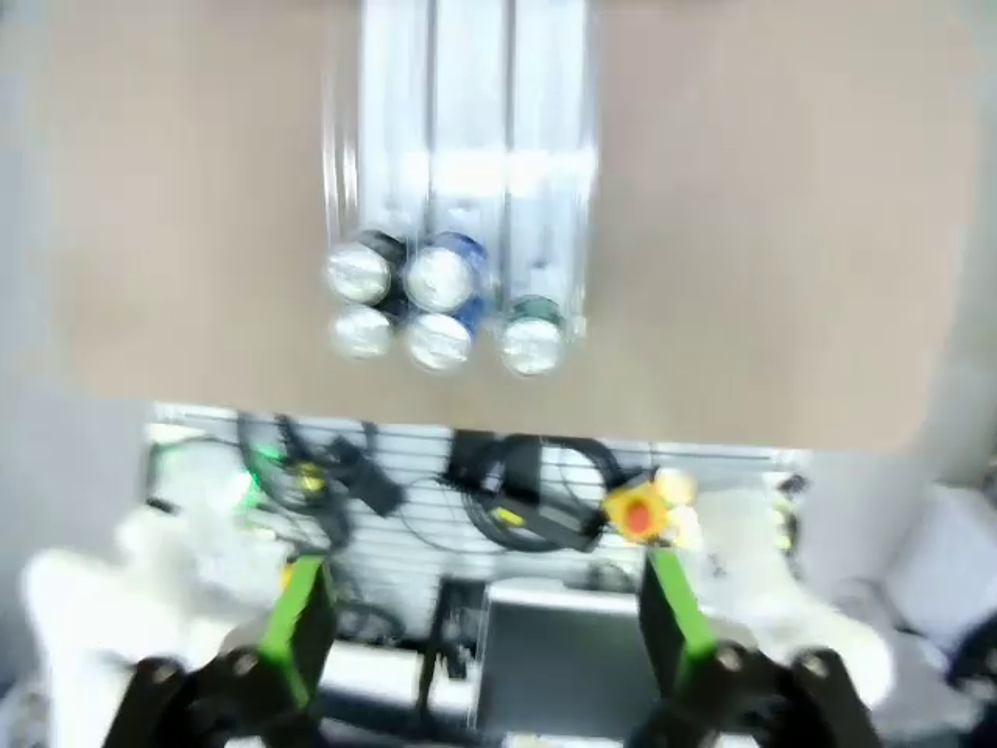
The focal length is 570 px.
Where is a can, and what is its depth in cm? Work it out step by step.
Position in the image: (447, 271)
Endpoints: (424, 246), (468, 299)
Apparent size = √((468 - 424)² + (299 - 246)²) = 69 px
Actual size ≈ 5.4 cm
Distance from the camera = focal length × actual size / apparent size = 570 × 5.4 / 69 = 44.6 cm
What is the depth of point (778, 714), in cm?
8.4
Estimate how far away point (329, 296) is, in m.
0.59
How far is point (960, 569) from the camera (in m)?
1.37
